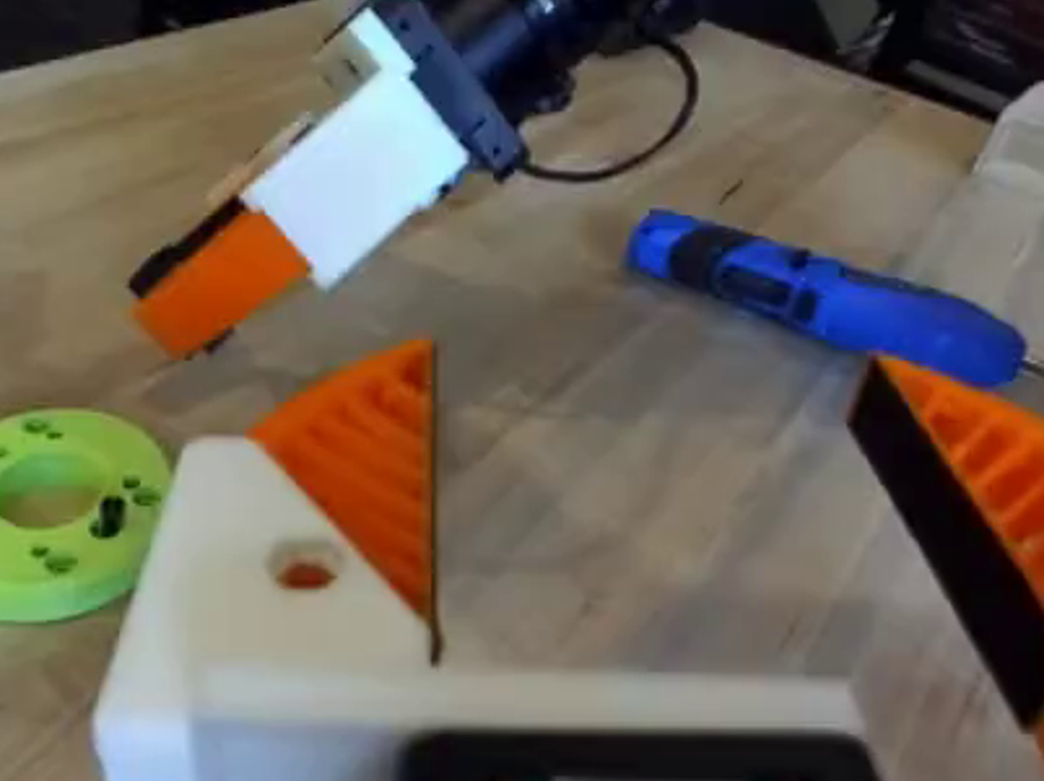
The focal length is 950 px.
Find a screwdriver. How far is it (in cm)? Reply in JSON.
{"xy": [860, 312], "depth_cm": 49.8}
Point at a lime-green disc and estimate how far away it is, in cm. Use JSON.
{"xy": [24, 566], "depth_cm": 31.8}
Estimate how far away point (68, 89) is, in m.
0.66
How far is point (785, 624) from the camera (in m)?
0.37
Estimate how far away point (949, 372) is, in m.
0.49
